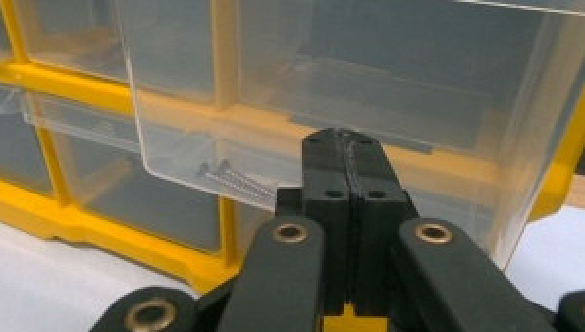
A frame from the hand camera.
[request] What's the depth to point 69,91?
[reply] It's about 0.213 meters away.
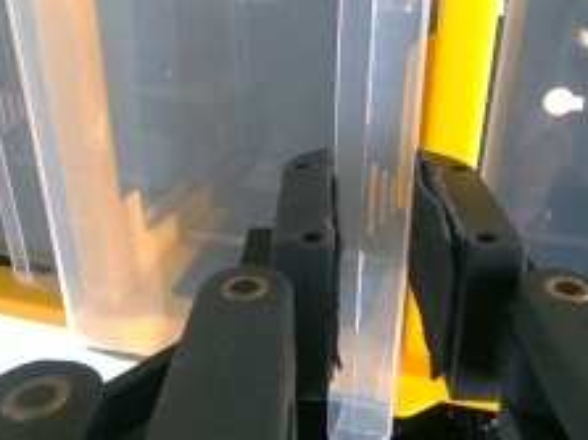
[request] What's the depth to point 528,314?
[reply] It's about 0.068 meters away.
